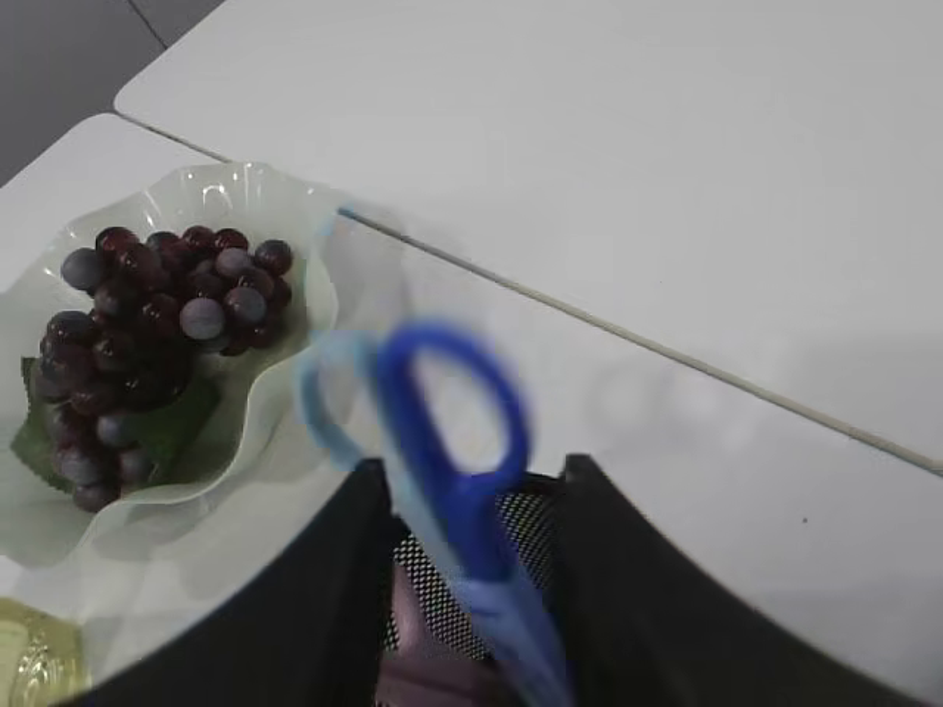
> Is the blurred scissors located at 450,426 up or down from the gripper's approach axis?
down
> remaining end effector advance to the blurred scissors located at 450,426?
0.17 metres
